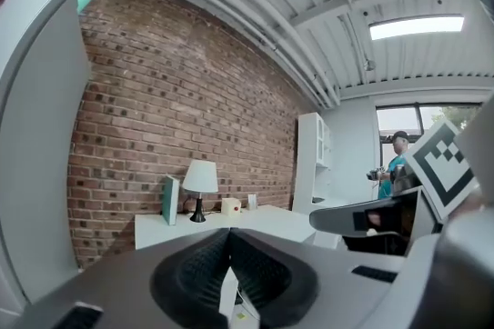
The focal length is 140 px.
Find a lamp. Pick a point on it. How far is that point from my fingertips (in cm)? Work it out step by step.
Where the fingertips would meet: pixel (237, 226), depth ≈ 11.0 cm
Lamp: pixel (200, 180), depth ≈ 70.7 cm
Forward = object depth − fingertip depth = 70.7 − 11.0 = 59.7 cm
Right of the fingertips ≈ -15.3 cm
Down from the fingertips ≈ 3.6 cm
Total distance = √(forward² + right² + down²) = √(59.7² + (-15.3)² + 3.6²) = 61.7 cm
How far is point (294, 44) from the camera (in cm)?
118.2
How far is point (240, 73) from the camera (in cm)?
112.2
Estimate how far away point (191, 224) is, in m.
0.691
